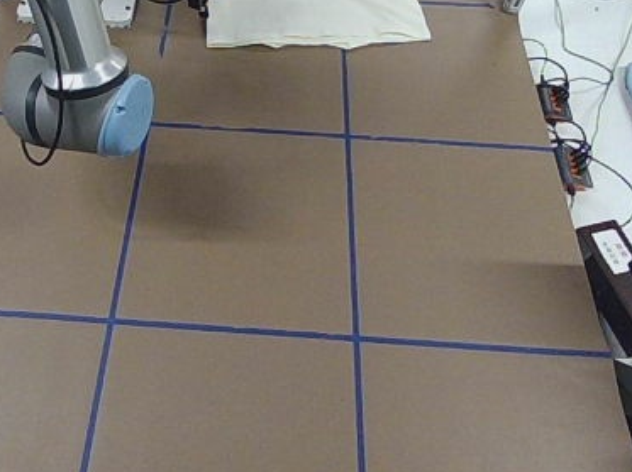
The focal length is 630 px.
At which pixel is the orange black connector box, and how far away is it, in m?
(553, 97), 1.381 m
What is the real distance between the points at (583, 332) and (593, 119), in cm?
56.8
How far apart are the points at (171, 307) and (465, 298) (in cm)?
48.9
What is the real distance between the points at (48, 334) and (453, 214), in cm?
73.2
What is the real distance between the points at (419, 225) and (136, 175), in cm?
52.9
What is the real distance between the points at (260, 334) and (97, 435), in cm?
28.7
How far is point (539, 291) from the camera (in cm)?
105.2
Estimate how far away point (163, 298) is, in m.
1.041
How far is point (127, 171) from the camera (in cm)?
118.9
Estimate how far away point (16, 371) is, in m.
0.976
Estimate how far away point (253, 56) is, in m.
1.359
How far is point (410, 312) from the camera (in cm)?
102.9
